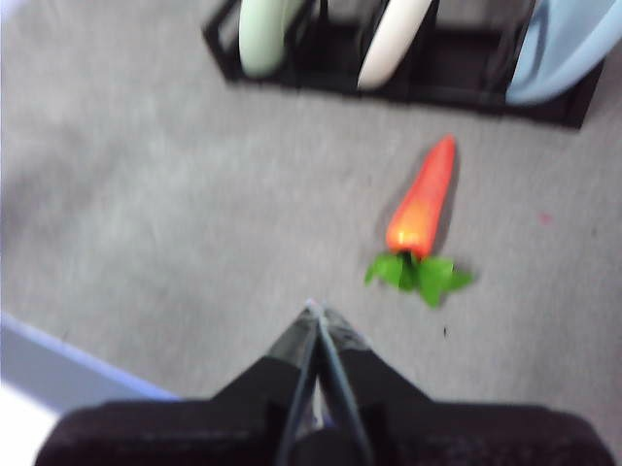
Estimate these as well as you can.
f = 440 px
[request] How much reach is still needed along the approach axis to get level with the carrot at pixel [411, 232]?
[reply] About 8.5 inches.
[request] Tell me whether the carrot at pixel [411, 232] sits left of the fingers. Write 1 for yes and 0 for no.
[reply] 0
